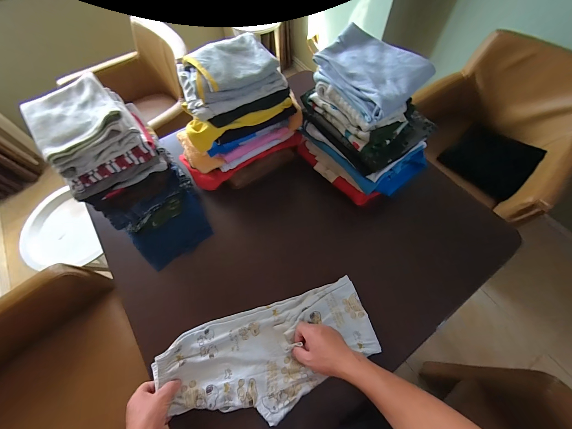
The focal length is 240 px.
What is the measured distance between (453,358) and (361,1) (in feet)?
6.71

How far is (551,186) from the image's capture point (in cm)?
87.4

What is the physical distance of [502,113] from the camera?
1.33 metres

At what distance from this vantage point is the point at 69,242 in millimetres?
1038

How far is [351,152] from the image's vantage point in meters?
0.61

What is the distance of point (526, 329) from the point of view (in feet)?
4.25

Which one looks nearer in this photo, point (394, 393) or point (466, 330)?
point (394, 393)

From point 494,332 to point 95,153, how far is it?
184.5 cm

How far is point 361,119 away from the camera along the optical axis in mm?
537

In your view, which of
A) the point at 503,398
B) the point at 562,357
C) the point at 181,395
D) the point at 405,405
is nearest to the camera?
the point at 405,405

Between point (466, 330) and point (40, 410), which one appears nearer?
point (40, 410)

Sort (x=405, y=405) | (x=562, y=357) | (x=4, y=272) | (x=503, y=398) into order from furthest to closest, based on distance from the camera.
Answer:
1. (x=4, y=272)
2. (x=562, y=357)
3. (x=503, y=398)
4. (x=405, y=405)

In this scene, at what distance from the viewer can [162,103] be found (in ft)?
5.08

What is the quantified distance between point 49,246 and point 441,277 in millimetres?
1506

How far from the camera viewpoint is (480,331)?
1289 millimetres

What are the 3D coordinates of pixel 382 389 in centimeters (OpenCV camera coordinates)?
(16.3, 29.4, 40.9)

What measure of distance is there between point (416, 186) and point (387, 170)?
0.25m

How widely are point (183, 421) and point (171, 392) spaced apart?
206mm

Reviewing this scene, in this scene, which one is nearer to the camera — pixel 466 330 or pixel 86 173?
pixel 86 173

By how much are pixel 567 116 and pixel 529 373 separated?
1.03 meters

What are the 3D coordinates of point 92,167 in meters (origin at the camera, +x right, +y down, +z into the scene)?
(-0.424, -0.103, 0.531)

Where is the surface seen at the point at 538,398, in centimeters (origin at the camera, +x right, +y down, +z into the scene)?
(70.2, 51.1, 67.5)

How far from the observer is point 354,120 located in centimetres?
55.1
